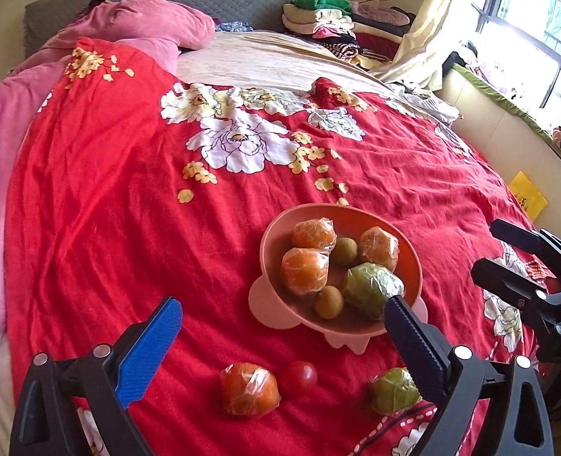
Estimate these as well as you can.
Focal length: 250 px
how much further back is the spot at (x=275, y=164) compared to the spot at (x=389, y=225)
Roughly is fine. ~0.05 m.
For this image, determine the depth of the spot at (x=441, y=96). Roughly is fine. ~1.47 m.
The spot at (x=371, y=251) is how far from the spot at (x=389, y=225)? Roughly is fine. ~0.05 m.
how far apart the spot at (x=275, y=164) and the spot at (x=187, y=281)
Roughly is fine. ~0.18 m.
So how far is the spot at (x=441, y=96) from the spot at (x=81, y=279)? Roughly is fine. ~2.21 m.
